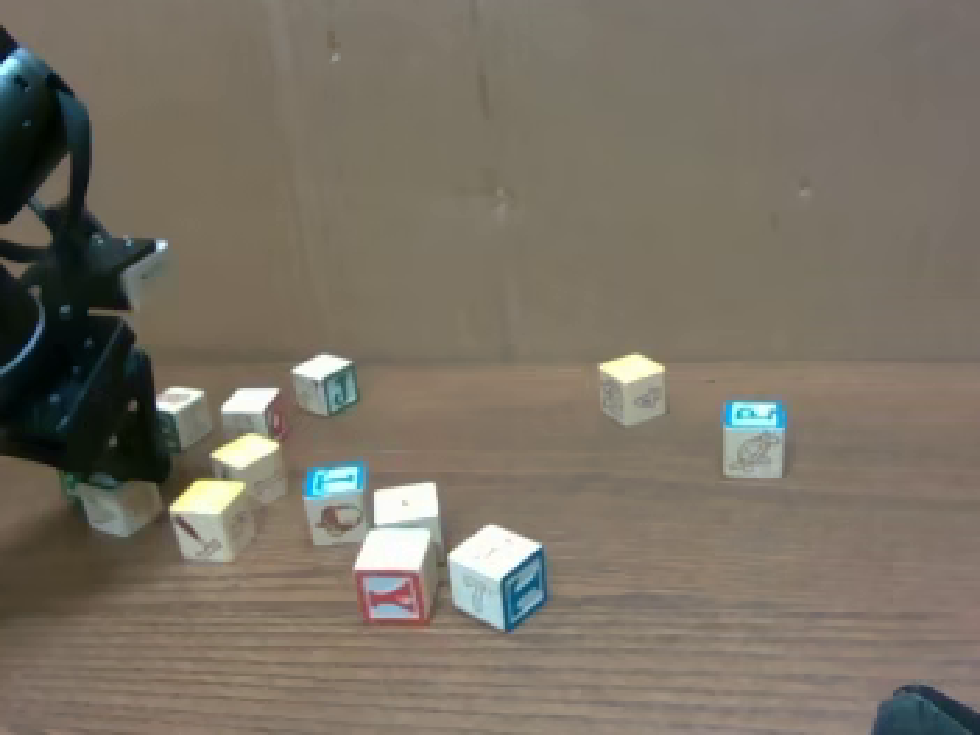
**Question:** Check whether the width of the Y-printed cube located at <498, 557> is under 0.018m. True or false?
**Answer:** false

